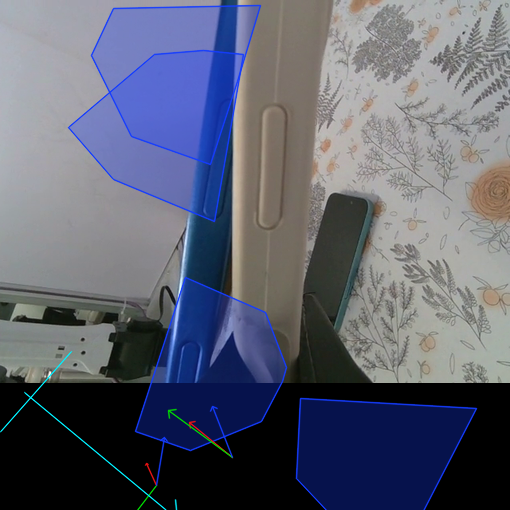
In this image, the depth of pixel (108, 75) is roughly 24.6 inches.
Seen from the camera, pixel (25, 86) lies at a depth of 23.9 inches.
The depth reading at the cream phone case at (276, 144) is 1.9 inches.
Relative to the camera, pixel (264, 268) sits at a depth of 2.1 inches.
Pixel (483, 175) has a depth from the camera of 10.2 inches.
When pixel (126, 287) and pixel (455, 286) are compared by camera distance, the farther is pixel (126, 287).
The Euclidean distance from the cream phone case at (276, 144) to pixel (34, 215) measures 32.9 inches.
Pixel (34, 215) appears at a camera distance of 29.2 inches.
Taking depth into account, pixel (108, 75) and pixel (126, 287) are 21.5 inches apart.
